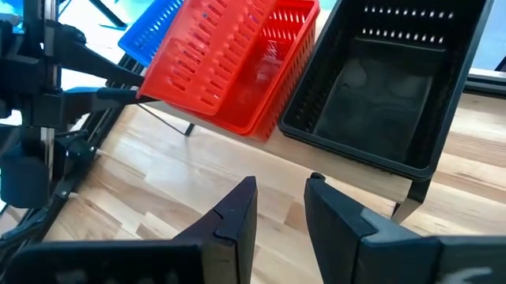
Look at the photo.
Measuring the gap starting at the gripper and ending at the black leg at pixel 418,190, which direction would the ruler point, from the camera's view, right or left? Answer: right
To drag the black leg at pixel 418,190 away from the centre of the photo, which way should it be pulled, left or right? Answer: right
